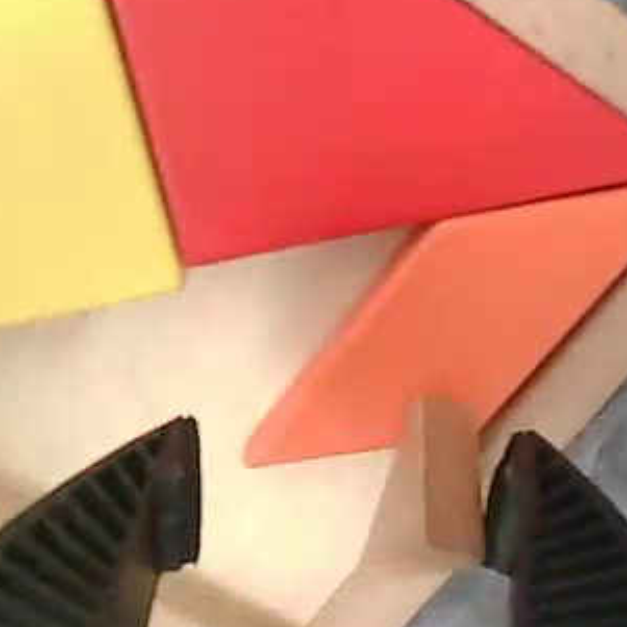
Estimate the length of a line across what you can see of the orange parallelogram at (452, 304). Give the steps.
Real size ≈ 2.7 cm
Endpoints: (395, 253), (529, 375)
Apparent size = √((529 - 395)² + (375 - 253)²) = 181 px
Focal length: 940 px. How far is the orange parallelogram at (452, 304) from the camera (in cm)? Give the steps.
Depth = focal length × real size / apparent size = 940 × 2.7 / 181 = 14.0 cm
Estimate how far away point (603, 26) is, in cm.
11.8
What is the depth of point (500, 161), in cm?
12.5
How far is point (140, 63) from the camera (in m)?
0.121
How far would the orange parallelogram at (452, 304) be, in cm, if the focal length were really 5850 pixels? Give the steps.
Depth = focal length × real size / apparent size = 5850 × 2.7 / 181 = 87.3 cm
